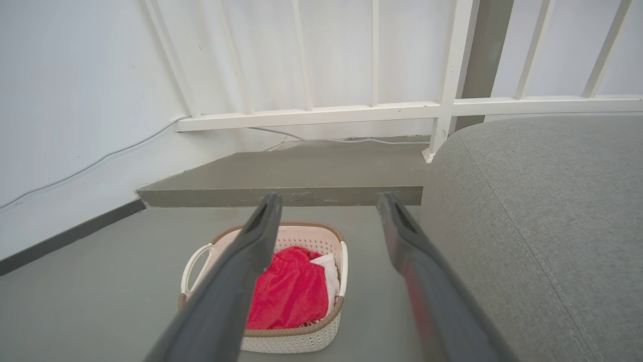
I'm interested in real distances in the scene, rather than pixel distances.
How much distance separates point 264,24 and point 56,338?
3.392 feet

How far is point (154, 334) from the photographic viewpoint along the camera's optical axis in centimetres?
49.9

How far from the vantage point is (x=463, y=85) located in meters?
0.88

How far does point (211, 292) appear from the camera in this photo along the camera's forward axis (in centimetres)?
6.6

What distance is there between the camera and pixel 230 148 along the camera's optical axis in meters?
0.98

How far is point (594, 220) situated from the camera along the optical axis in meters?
0.21

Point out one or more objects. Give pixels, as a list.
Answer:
- cable [126,148]
- basket [296,342]

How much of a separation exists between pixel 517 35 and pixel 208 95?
3.340 ft

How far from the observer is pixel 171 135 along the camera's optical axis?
0.83 meters

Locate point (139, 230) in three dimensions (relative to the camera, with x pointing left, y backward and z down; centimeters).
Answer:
(59.4, -78.2, 16.4)

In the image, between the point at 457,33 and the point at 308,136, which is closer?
the point at 457,33

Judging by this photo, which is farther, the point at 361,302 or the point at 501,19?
the point at 501,19

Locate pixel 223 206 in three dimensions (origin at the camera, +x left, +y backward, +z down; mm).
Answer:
(334, -831, 91)

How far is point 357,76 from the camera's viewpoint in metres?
0.90

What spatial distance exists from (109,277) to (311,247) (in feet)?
1.86

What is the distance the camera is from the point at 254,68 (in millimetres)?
906

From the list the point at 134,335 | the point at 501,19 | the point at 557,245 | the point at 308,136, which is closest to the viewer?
the point at 557,245

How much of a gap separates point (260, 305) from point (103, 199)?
2.346 feet
